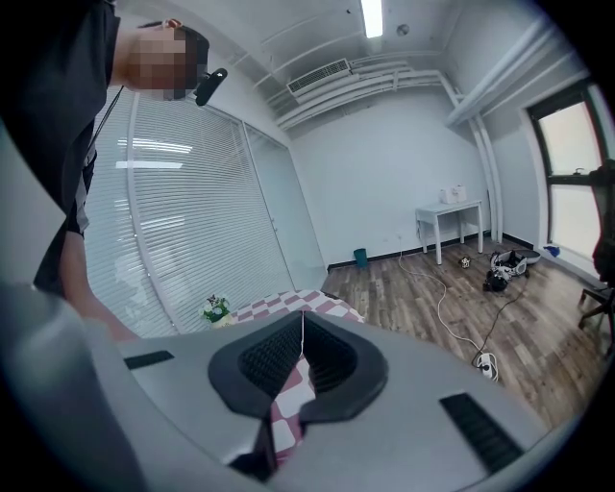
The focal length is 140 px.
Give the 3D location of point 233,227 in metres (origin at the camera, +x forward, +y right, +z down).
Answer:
(1.025, -0.547, -0.108)

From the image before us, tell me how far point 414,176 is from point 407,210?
0.59 meters

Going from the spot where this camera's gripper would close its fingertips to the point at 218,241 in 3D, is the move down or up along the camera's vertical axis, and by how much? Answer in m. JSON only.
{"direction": "up", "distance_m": 0.052}

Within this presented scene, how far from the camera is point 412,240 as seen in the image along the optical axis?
2.17 m

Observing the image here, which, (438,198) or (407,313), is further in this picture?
(438,198)

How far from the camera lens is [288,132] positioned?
2441mm

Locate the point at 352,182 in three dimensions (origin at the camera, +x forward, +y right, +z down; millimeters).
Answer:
(2302, 772, -1010)

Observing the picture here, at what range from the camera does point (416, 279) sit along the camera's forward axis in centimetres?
154.7

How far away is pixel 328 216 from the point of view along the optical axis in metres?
2.57

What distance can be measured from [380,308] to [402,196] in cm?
180.8

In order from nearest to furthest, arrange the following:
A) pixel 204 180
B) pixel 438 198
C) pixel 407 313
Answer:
pixel 204 180 → pixel 407 313 → pixel 438 198

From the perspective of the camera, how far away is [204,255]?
77.2 cm

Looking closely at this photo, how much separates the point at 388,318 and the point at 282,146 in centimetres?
271.9

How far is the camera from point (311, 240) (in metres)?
2.32

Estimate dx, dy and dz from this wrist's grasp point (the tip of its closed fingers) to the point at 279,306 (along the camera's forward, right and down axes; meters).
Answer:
(0.625, -0.140, 0.292)

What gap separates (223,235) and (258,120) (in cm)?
171.2

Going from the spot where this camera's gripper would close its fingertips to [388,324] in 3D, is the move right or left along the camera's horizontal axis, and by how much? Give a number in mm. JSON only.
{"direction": "right", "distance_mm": 753}

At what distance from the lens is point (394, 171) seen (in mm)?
2029

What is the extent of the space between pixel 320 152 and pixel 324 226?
1.35m

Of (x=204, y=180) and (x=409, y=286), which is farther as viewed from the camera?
(x=409, y=286)

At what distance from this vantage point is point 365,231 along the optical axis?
2.42 meters

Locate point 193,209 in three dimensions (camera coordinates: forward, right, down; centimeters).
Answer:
(75.4, -69.8, -20.1)

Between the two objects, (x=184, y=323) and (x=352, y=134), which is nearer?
(x=184, y=323)

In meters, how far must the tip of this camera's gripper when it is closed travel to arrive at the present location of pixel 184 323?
0.86

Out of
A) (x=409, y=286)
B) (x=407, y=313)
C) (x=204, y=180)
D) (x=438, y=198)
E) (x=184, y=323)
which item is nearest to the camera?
(x=184, y=323)

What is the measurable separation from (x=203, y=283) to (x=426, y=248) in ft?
9.60

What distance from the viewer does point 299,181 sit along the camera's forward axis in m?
2.40
